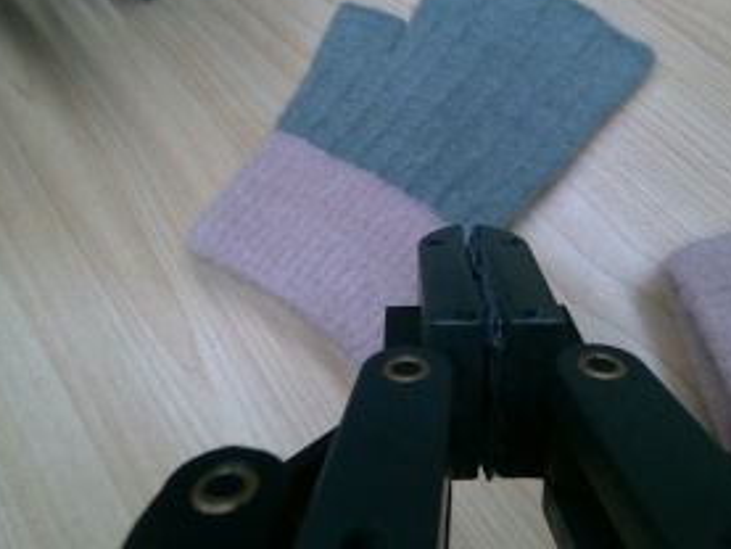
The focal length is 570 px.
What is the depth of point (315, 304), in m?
0.179
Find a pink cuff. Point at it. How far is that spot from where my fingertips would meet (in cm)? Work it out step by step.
Where the fingertips would meet: pixel (463, 276), depth ~ 11.2 cm
Pink cuff: pixel (310, 244), depth ~ 18.6 cm
Ahead = object depth - fingertip depth = 18.6 - 11.2 = 7.4 cm
Right of the fingertips ~ -4.4 cm
Down from the fingertips ~ -0.5 cm
Total distance = sqrt(ahead**2 + right**2 + down**2) = sqrt(7.4**2 + (-4.4)**2 + (-0.5)**2) = 8.6 cm
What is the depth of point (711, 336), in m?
0.160
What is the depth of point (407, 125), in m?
0.204
